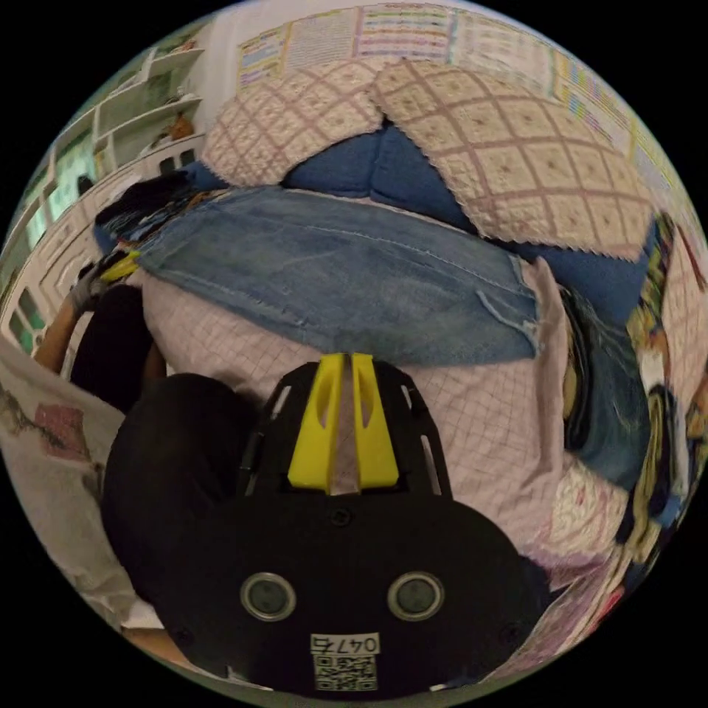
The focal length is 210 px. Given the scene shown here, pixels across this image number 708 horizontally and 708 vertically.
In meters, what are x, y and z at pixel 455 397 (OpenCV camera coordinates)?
(0.124, 0.048, 0.233)

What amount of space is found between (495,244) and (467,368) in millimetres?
469

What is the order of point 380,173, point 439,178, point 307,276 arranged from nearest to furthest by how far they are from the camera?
point 307,276
point 439,178
point 380,173

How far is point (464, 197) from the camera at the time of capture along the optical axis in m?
0.40

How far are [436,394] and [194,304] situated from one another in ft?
1.33

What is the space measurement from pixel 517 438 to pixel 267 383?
12.68 inches

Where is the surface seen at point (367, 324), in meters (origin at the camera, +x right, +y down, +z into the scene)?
(0.018, -0.044, 0.277)

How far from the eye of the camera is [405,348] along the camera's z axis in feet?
0.86

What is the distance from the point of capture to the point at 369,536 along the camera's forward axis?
40 millimetres

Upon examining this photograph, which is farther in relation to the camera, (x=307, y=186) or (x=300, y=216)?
(x=307, y=186)

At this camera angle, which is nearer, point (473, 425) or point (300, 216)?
point (473, 425)

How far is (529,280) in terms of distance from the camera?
372 mm

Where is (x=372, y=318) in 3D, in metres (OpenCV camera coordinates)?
(0.026, -0.055, 0.284)

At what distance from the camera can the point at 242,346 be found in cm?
25.7

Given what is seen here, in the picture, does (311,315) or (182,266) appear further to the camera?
(182,266)

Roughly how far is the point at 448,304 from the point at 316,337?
0.703 feet

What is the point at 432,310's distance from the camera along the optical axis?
30.1 cm

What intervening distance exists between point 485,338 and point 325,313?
242mm

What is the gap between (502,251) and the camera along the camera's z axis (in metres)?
0.45

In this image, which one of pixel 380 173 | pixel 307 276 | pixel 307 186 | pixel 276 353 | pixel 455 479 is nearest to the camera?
pixel 455 479

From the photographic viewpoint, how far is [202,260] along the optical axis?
35.1 cm

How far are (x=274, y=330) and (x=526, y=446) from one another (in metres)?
0.37

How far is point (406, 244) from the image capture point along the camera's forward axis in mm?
398
